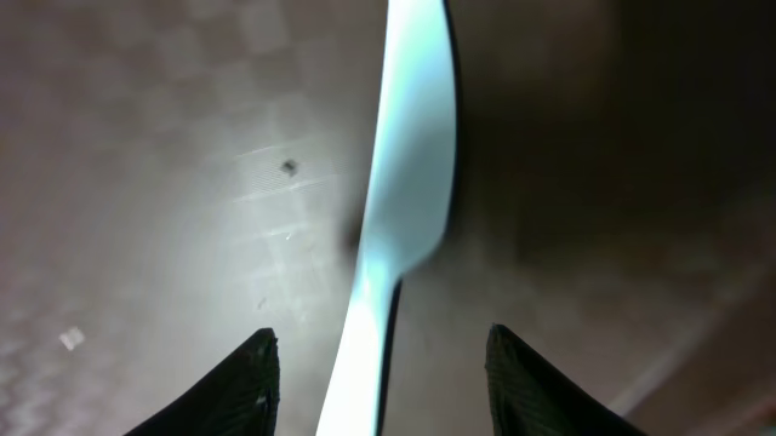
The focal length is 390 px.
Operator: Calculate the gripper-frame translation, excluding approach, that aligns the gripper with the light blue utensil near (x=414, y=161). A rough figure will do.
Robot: 8 millimeters to the right; 39 millimeters up
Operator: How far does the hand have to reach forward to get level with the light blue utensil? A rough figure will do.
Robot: 35 millimeters
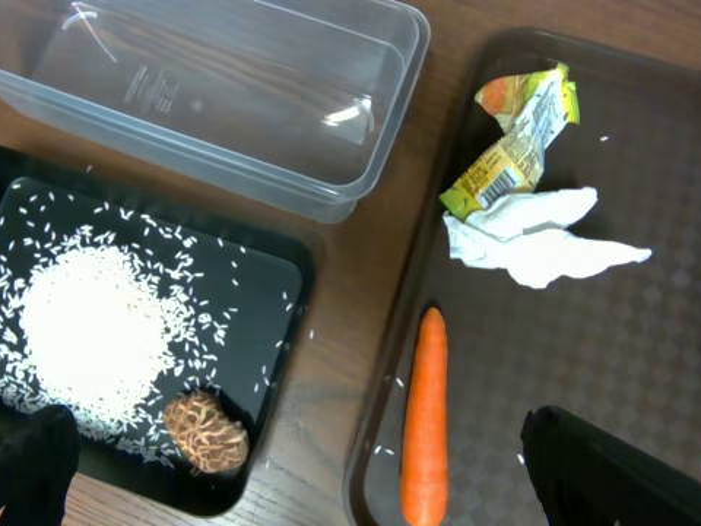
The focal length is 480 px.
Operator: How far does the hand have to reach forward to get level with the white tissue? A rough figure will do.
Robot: 230 millimeters
